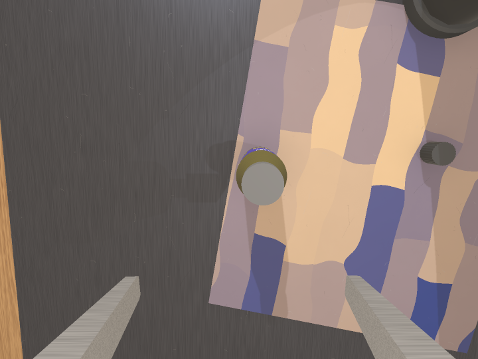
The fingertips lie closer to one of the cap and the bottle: the bottle.
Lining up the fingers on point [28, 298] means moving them two hundred seventy-eight millimetres left and one hundred seventy-two millimetres down.
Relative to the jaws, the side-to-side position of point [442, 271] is two hundred thirty-seven millimetres right.
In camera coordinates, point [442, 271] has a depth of three hundred fifty millimetres.
